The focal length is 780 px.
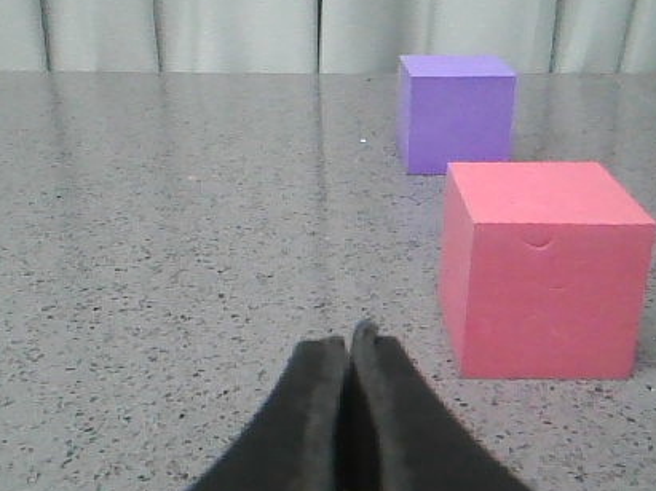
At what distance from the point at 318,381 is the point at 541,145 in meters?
0.450

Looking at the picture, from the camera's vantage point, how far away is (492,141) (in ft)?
1.495

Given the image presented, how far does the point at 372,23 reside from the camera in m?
0.681

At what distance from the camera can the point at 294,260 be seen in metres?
0.361

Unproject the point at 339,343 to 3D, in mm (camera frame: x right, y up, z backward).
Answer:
(2, -14, -112)

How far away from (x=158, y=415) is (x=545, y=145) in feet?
1.136

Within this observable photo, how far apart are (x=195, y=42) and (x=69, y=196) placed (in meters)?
0.297

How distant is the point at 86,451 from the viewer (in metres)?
0.243

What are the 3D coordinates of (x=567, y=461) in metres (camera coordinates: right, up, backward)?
(0.072, -0.065, -0.240)

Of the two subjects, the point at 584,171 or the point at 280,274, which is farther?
the point at 280,274

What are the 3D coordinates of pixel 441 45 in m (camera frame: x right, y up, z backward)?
(0.101, 0.178, -0.691)

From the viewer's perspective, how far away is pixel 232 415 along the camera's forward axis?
259 millimetres

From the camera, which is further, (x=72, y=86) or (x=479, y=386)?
(x=72, y=86)

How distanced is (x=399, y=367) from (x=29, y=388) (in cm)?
20.7

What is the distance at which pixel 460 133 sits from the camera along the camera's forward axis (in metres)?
0.452

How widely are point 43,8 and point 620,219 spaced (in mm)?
565

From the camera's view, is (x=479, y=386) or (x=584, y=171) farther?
(x=584, y=171)

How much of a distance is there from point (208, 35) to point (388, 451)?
642 mm

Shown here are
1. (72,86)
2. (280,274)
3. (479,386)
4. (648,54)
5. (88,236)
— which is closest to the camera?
(479,386)

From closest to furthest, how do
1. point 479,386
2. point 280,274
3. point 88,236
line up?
point 479,386 < point 280,274 < point 88,236

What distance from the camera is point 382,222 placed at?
15.79 inches

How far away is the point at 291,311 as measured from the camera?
0.319 m

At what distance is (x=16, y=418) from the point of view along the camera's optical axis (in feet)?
0.846
